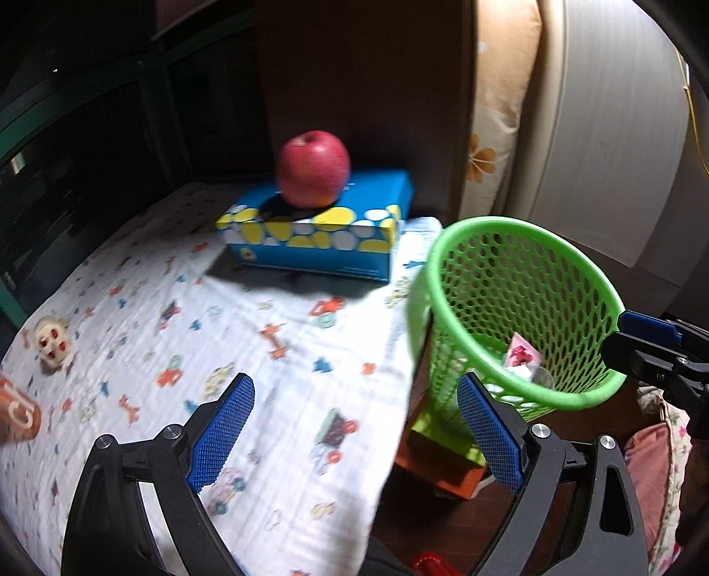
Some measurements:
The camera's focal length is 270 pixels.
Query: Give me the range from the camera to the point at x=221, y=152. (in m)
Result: 0.579 meters or so.
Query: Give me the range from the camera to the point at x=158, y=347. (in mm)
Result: Roughly 287 millimeters.
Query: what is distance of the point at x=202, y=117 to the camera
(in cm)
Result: Depth: 50.9 centimeters.
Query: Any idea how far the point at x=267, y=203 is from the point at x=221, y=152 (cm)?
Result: My estimate is 44.3 centimeters.
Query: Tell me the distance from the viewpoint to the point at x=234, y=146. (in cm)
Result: Approximately 55.5 centimeters.
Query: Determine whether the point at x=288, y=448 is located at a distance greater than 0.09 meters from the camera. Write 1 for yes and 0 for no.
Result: 1
